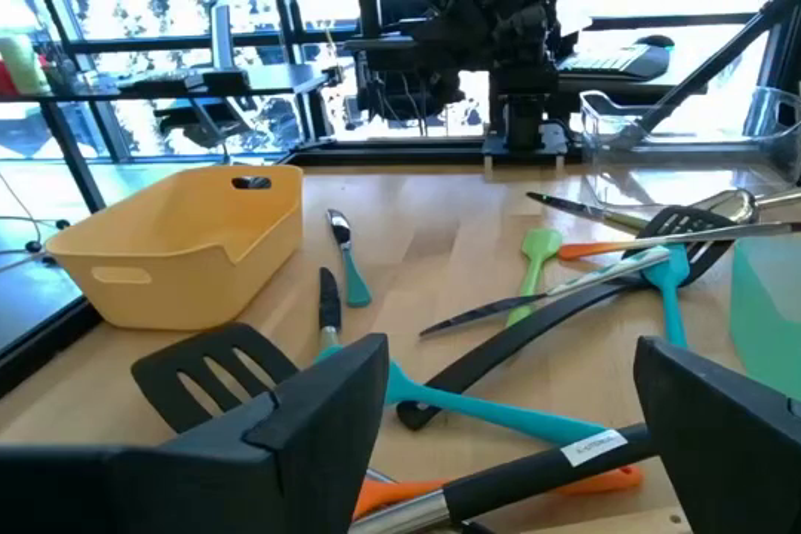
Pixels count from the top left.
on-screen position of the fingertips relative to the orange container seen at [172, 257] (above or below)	below
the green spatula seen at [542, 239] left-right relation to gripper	right
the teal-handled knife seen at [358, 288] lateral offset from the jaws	left 10.8 cm
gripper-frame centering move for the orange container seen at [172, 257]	left 22.4 cm, down 5.3 cm
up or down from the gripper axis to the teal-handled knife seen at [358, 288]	down
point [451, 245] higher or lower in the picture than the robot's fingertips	higher
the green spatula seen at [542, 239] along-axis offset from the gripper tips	38.3 cm
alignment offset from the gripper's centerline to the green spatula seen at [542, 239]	right 6.7 cm, down 8.3 cm
